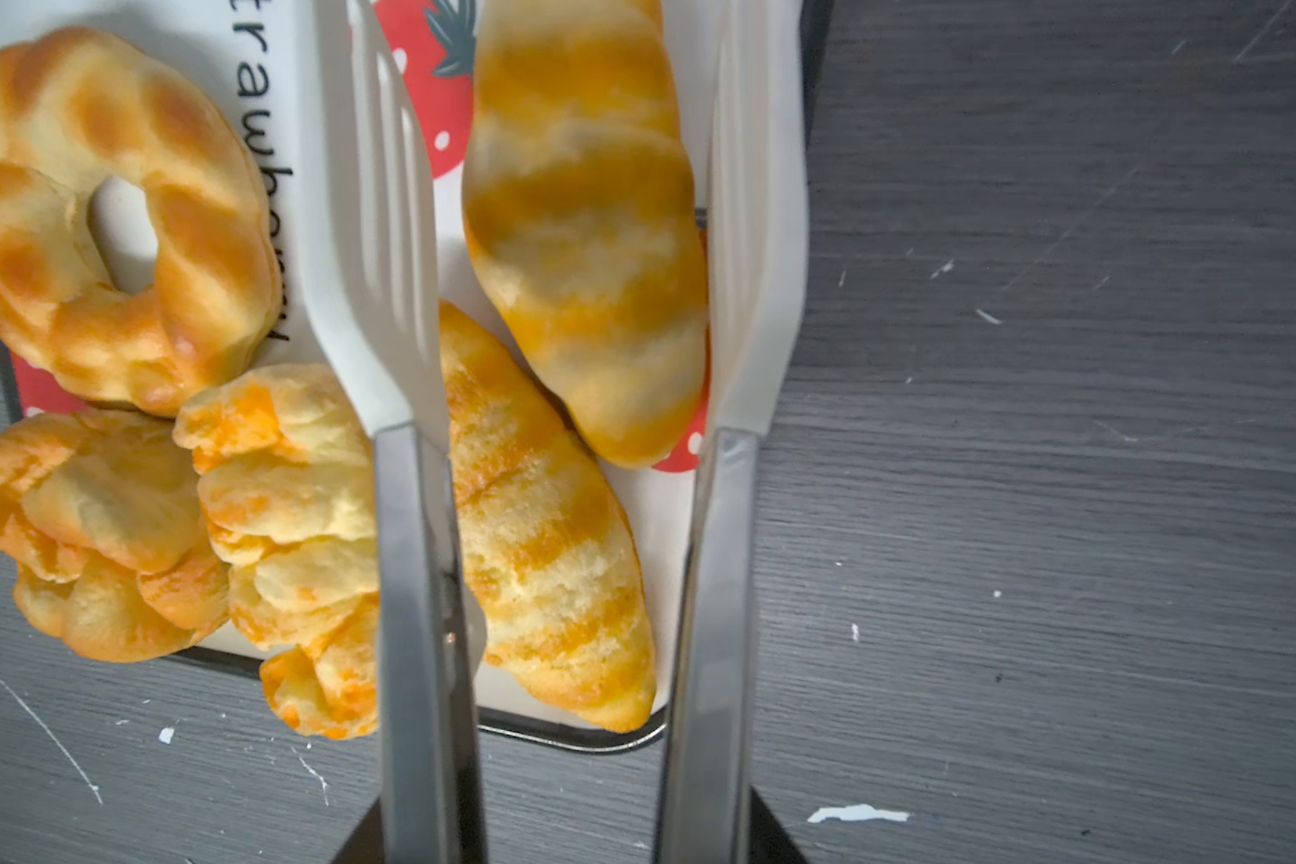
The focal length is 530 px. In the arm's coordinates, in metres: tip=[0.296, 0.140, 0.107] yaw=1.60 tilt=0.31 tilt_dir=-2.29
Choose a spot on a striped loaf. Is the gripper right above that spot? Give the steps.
Striped loaf: pixel (585, 221)
Where the gripper would land: (609, 607)
Error right in the picture: about -0.007 m
Error up in the picture: about 0.093 m
Picture right, in the arm's axes = (cos(yaw), sin(yaw)) = (cos(1.60), sin(1.60)) = (-0.029, 1.000)
Picture up, in the arm's axes = (-sin(yaw), cos(yaw)) = (-1.000, -0.029)
Move = error right * picture right + error up * picture up = -0.007 * (-0.029, 1.000) + 0.093 * (-1.000, -0.029) = (-0.093, -0.010) m
New position = tip + move = (0.296, 0.140) + (-0.093, -0.010) = (0.203, 0.130) m
Distance to move = sqrt((-0.093)^2 + (-0.010)^2) = 0.094 m
Lined up (within 0.02 m)? 0.094 >= 0.02, so no
